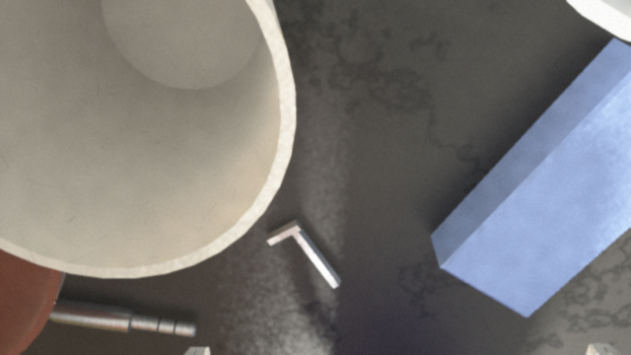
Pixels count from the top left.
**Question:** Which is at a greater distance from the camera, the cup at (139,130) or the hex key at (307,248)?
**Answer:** the hex key

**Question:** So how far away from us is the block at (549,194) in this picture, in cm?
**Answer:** 19.7 cm

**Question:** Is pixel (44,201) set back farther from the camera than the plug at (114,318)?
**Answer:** no

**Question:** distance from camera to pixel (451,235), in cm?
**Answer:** 22.0 cm

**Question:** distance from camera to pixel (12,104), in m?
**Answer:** 0.146 m

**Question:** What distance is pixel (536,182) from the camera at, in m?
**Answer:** 0.194 m

